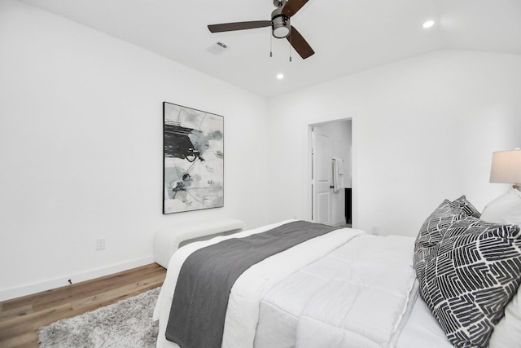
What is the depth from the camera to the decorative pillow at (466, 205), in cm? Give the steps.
Opposite edges: (460, 196), (479, 218)
Actual size parallel to the image plane ≈ 18.9 cm
Size in the image = √((479 − 460)² + (218 − 196)²) = 29 px
Focal length ≈ 230 px
Depth = focal length × actual size / size in the image = 230 × 18.9 / 29 = 149.9 cm
